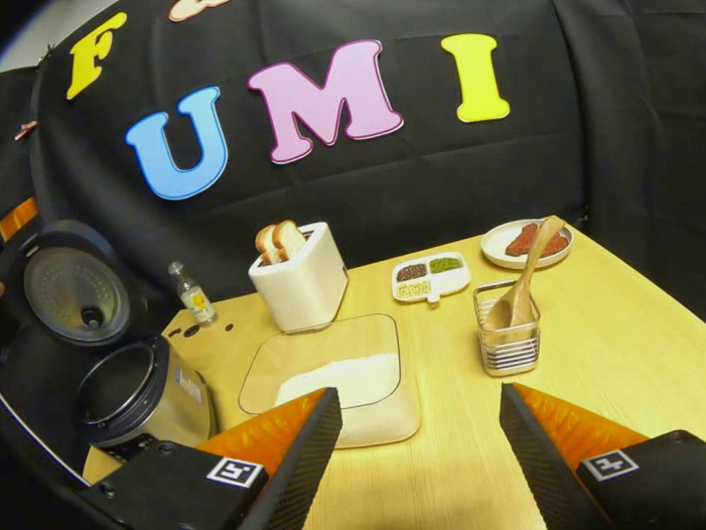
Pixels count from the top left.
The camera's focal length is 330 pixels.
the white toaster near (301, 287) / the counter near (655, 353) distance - 58.0 cm.
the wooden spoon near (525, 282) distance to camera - 34.6 cm.
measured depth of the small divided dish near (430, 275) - 65.5 cm.
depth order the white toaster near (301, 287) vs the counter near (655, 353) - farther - The white toaster.
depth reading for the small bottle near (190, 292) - 74.8 cm.
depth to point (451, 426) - 32.6 cm.
